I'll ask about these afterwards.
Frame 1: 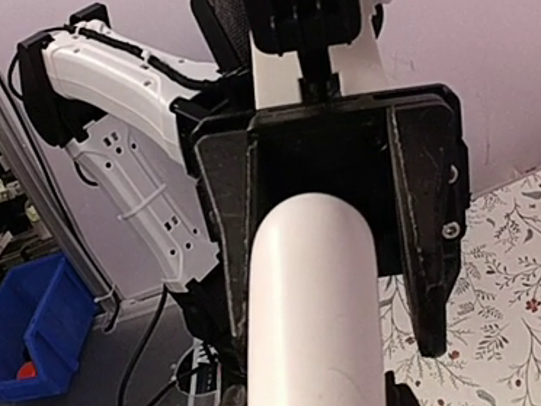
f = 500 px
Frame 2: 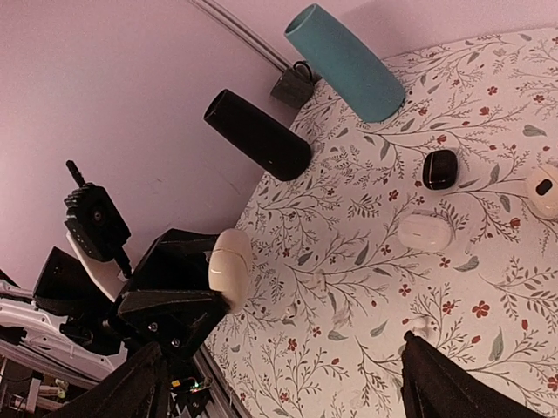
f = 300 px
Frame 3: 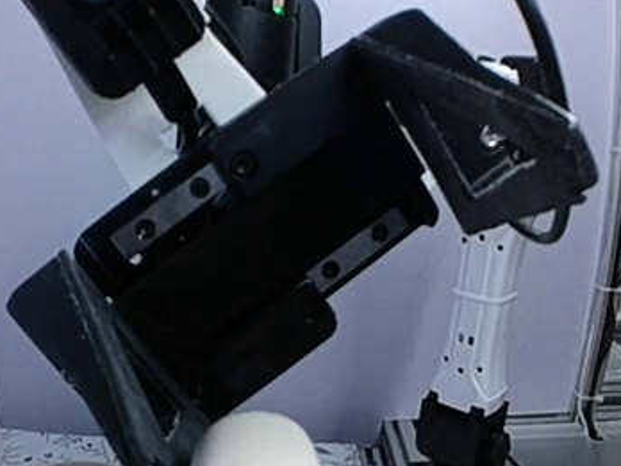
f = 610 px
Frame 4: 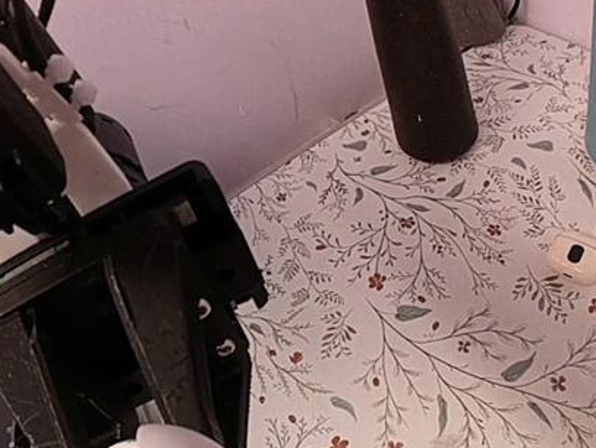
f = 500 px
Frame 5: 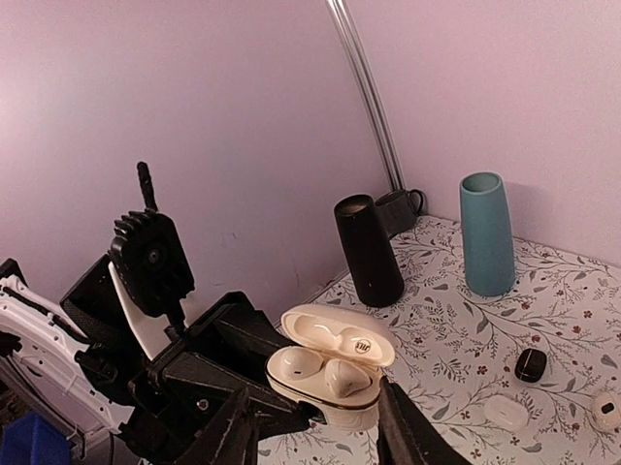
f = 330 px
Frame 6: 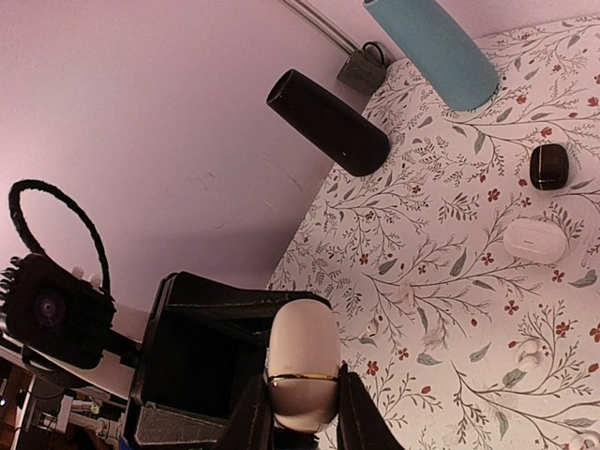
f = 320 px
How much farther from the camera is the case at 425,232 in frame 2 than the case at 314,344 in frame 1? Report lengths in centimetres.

21.9 cm

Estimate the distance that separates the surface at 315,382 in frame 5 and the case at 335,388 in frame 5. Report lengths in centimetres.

1.0 cm

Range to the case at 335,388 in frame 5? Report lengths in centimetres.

11.4 cm

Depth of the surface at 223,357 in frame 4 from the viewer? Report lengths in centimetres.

14.7 cm

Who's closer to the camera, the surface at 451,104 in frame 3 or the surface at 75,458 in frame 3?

the surface at 451,104 in frame 3

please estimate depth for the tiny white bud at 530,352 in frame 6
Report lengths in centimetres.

21.2 cm

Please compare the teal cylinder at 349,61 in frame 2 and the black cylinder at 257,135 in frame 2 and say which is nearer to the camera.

the teal cylinder

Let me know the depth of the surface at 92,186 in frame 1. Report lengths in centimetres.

72.8 cm

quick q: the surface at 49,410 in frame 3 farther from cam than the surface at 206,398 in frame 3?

yes

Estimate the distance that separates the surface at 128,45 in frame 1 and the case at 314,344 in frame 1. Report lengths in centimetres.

36.1 cm

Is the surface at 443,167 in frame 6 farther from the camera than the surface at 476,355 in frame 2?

yes

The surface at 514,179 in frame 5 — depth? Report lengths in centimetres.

56.9 cm

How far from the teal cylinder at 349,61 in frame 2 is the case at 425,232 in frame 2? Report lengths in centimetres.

26.7 cm

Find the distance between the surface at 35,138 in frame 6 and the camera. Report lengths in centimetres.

47.0 cm

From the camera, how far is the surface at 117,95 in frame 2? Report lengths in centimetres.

58.3 cm

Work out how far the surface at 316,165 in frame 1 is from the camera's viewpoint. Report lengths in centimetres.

17.0 cm

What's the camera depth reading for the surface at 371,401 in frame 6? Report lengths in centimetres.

6.9 cm

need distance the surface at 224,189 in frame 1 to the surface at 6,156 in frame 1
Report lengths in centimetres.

65.5 cm

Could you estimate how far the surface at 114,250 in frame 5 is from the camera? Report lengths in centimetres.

14.1 cm

